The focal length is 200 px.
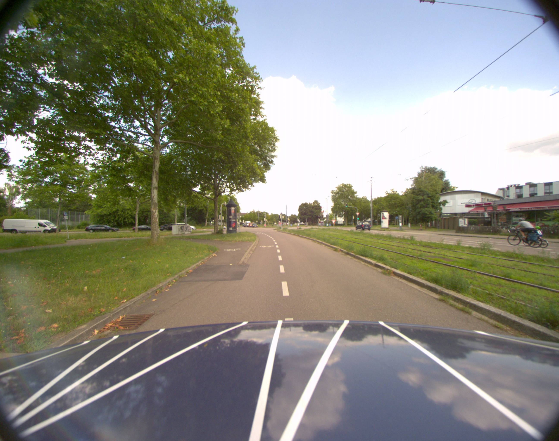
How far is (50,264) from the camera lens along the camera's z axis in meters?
6.95

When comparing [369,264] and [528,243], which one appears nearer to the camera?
[369,264]

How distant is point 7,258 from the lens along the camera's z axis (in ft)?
28.2

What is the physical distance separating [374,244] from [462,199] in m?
55.3

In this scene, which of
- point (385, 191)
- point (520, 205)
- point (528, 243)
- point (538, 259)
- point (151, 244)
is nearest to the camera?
point (538, 259)

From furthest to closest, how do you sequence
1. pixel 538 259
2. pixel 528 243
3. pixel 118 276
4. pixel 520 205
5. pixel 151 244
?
pixel 520 205 > pixel 528 243 > pixel 151 244 > pixel 538 259 > pixel 118 276

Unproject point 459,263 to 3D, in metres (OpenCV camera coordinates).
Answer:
(6.93, 1.56, 7.63)

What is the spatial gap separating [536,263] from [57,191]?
4405 centimetres

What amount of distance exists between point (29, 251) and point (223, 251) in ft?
38.4

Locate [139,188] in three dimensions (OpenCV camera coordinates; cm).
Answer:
(-2065, -503, 2868)

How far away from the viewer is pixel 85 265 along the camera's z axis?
6.55m

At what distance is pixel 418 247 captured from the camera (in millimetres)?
12238

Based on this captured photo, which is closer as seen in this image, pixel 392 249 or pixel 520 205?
pixel 392 249

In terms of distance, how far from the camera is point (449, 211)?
53.0 metres

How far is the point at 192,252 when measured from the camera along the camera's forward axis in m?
9.52

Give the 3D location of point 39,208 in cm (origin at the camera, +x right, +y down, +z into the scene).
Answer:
(-8030, -468, 6526)

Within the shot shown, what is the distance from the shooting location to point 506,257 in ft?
27.2

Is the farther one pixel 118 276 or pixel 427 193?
pixel 427 193

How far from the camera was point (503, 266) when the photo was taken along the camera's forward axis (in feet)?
23.4

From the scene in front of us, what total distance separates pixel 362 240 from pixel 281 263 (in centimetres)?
1090

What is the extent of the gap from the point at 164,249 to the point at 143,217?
57.7 meters

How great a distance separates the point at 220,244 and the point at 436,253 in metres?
13.1

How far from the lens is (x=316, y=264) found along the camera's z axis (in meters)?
7.61
